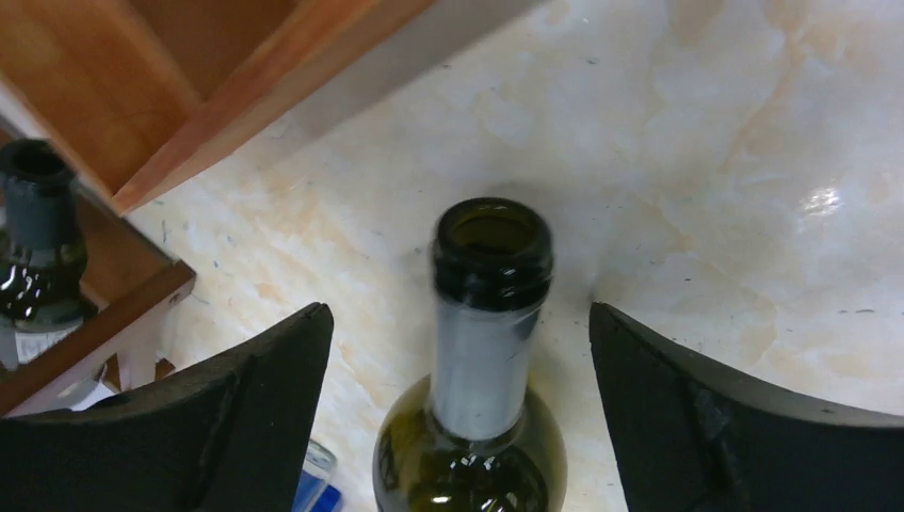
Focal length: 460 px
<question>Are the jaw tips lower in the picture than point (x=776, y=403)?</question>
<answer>no</answer>
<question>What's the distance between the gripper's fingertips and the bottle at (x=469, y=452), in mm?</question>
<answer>42 mm</answer>
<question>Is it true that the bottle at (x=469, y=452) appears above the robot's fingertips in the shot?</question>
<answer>no</answer>
